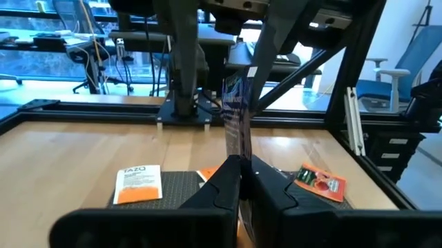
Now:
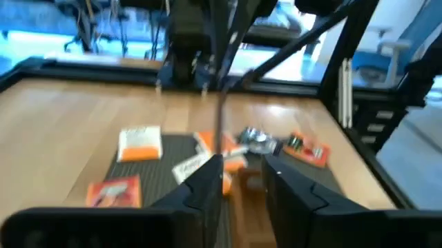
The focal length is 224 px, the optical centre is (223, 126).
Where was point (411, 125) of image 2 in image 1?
[425, 152]
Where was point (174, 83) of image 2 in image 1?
[175, 118]
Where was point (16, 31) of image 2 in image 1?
[30, 78]
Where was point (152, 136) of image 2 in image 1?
[152, 174]
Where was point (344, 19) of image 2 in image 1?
[343, 50]
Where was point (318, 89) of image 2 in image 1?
[324, 117]
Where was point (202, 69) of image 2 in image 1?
[204, 103]
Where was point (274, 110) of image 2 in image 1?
[281, 142]
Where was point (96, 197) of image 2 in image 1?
out of view
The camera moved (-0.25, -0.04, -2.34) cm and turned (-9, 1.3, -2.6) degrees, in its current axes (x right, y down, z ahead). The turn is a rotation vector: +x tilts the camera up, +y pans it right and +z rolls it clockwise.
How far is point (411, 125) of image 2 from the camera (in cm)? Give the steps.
Same point in image 1: (425, 152)
Lens distortion: small
Without the rotation = (425, 152) rotated by (9, -1.3, 2.6) degrees = (414, 125)
Disparity in x = 414 - 411 = 3 px, too small to triangulate
Depth ≈ 230.8 cm
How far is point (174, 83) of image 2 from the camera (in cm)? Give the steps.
Same point in image 1: (175, 118)
Lens distortion: small
Without the rotation = (175, 118) rotated by (9, -1.3, 2.6) degrees = (170, 80)
Disparity in x = 170 - 174 = -4 px, too small to triangulate
Depth ≈ 53.0 cm
